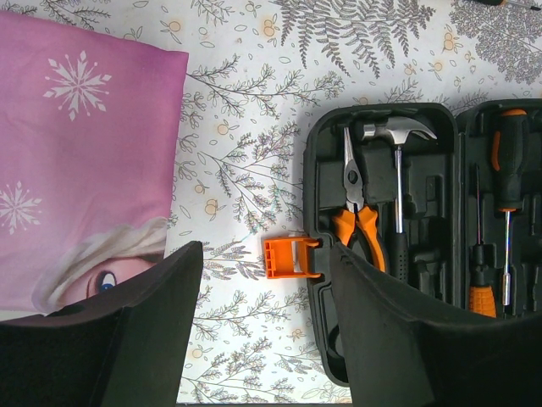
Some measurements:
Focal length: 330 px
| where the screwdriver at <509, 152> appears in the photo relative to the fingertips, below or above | Above |
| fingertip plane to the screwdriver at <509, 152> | 6 inches |
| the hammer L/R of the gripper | Right |
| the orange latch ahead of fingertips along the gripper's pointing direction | 3 inches |
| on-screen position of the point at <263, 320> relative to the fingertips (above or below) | Below |
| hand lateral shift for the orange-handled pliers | 3 inches right |
